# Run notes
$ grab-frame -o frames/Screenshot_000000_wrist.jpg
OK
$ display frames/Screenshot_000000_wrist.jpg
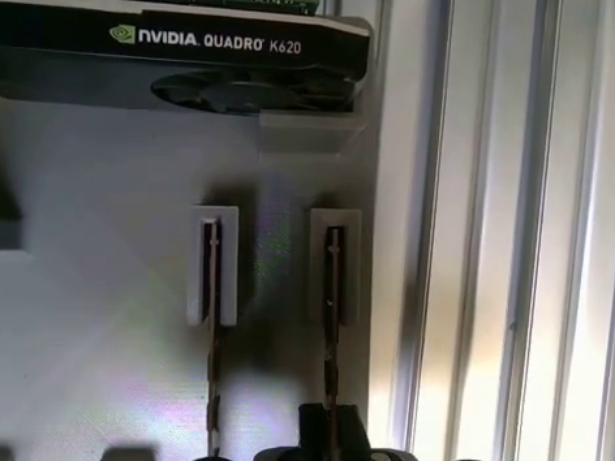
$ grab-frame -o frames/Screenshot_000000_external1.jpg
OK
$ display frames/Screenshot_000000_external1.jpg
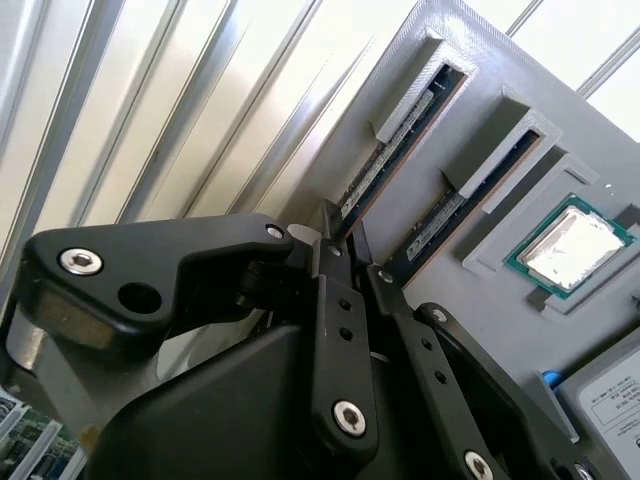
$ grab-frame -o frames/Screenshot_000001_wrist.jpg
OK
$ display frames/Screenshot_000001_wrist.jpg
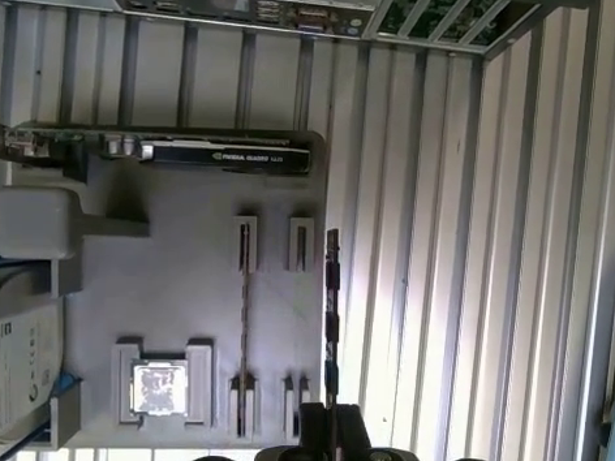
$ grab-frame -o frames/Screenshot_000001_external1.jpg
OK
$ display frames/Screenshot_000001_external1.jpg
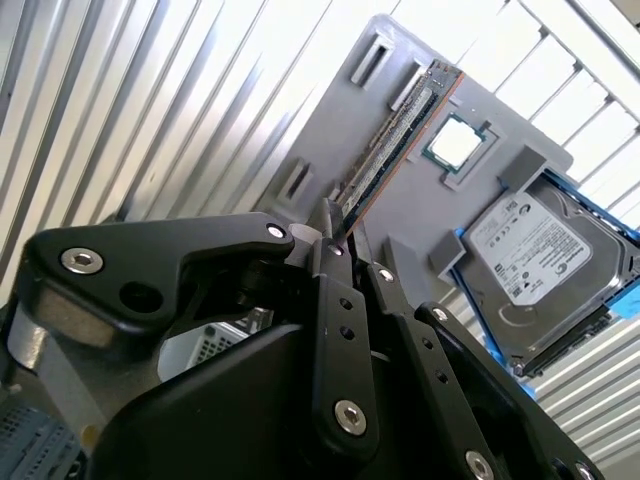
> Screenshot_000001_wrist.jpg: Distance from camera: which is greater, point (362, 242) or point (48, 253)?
point (362, 242)
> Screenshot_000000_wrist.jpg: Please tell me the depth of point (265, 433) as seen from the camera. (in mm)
roughly 171 millimetres
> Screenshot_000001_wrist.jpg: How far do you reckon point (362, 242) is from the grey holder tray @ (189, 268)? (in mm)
roughly 117 millimetres
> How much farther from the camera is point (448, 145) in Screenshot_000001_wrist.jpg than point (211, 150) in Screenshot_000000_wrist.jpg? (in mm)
188 millimetres
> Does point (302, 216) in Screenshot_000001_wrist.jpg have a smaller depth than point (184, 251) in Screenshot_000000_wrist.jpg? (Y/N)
N
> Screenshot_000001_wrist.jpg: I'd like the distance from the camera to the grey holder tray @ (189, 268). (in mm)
roughly 337 millimetres
